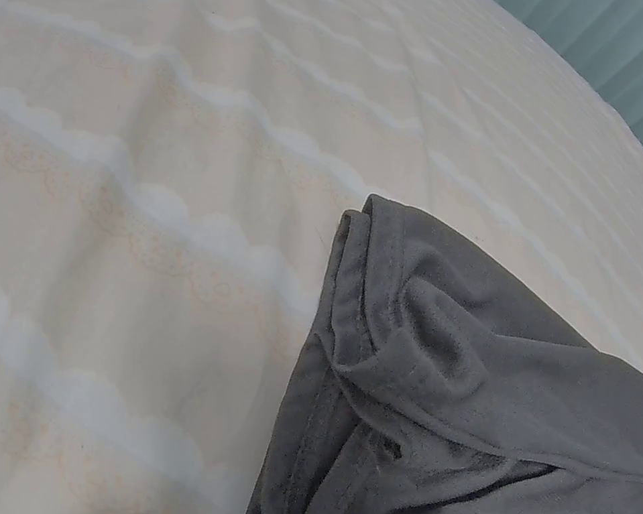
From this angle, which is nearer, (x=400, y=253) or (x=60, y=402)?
(x=60, y=402)

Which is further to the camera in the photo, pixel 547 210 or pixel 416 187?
pixel 547 210

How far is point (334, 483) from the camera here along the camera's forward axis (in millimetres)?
89

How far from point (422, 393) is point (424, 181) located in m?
0.143

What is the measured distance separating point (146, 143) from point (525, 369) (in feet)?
0.663

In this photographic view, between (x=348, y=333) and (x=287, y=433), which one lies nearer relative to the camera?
(x=287, y=433)

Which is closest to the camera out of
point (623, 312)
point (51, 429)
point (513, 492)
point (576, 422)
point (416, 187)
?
point (51, 429)

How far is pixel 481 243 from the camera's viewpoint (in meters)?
0.207

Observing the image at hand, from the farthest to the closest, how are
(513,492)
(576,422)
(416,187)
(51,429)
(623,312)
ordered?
(623,312), (416,187), (576,422), (513,492), (51,429)

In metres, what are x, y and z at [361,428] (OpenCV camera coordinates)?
(0.013, 0.054, 0.102)

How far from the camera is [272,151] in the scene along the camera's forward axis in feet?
0.575

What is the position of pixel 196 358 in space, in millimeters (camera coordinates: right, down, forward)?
(-42, 33, 109)

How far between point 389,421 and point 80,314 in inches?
4.32

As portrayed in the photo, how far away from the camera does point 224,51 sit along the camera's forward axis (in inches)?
8.22

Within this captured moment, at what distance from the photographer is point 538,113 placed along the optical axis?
414 millimetres

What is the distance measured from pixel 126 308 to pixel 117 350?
1.5cm

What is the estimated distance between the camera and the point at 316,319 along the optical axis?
13.1 cm

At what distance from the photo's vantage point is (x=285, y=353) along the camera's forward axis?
0.122 meters

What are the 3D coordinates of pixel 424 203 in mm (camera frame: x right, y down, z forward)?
(58, -32, 200)

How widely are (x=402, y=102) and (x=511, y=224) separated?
0.381 feet

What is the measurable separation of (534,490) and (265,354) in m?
0.133

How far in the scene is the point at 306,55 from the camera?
24.1 cm

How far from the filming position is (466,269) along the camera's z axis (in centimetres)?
16.2
